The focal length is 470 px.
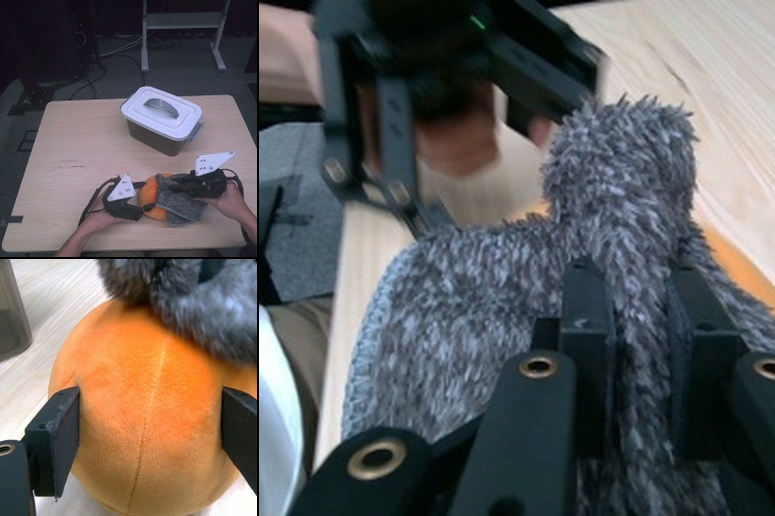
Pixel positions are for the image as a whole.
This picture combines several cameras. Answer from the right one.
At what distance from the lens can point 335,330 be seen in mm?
254

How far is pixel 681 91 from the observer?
1.196 feet

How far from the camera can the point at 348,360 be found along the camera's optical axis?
24.0 cm

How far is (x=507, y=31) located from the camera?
0.639ft

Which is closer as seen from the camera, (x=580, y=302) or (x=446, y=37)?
(x=580, y=302)

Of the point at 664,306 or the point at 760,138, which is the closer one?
the point at 664,306

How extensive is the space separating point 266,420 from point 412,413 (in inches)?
10.16

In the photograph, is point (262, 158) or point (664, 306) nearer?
point (664, 306)

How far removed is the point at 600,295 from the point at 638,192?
1.02 inches

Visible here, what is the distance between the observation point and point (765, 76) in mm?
364

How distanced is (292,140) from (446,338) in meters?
1.75

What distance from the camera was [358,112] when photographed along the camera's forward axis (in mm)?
181

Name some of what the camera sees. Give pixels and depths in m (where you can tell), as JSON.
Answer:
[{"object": "grey cloth", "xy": [621, 205], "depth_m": 0.092}, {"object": "ball", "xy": [754, 286]}]

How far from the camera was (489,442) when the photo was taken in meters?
0.05

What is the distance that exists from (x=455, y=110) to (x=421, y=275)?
0.13m

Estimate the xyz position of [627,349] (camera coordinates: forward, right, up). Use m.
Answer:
(0.079, 0.019, -0.016)

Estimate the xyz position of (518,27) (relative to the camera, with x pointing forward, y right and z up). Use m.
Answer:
(0.192, 0.001, 0.094)

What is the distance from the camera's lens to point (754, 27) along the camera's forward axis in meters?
0.42
